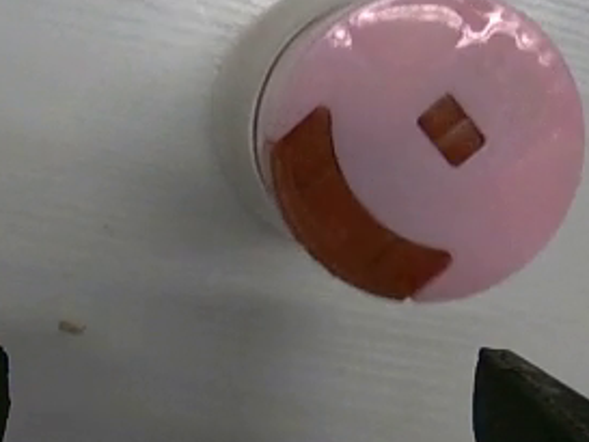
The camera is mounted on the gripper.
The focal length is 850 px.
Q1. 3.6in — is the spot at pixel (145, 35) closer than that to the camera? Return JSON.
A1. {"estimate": false}

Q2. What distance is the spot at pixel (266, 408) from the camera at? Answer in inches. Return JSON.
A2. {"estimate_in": 9.5}

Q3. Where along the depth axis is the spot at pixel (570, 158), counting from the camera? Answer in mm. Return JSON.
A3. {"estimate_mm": 127}

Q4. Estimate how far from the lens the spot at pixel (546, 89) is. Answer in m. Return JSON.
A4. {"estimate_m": 0.124}

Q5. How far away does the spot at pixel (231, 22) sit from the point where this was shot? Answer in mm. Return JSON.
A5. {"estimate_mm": 224}

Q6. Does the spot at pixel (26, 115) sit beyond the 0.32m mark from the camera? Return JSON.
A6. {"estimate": false}

